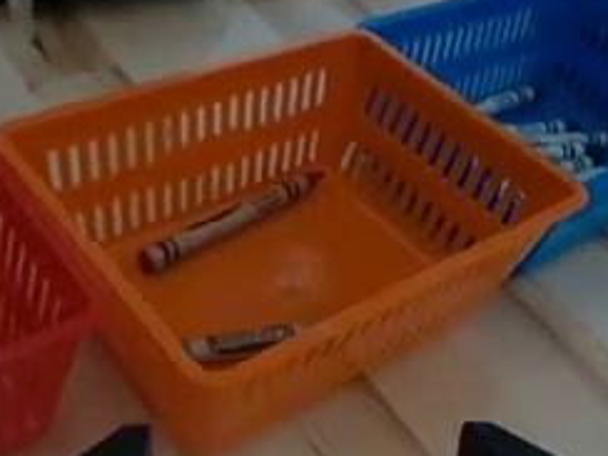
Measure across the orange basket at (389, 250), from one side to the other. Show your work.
Actual span ≈ 11.5 cm
Edge pixels: (234, 64), (393, 352)
Span in pixels = √((393 - 234)² + (352 - 64)²) = 329 px
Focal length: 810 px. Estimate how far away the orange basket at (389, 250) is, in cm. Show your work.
Depth = focal length · actual span / span in pixels = 810 · 11.5 / 329 = 28.3 cm
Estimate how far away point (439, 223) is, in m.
0.307
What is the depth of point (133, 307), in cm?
20.1
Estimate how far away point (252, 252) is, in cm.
29.9
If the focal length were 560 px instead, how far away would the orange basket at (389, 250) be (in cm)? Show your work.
Depth = focal length · actual span / span in pixels = 560 · 11.5 / 329 = 19.6 cm
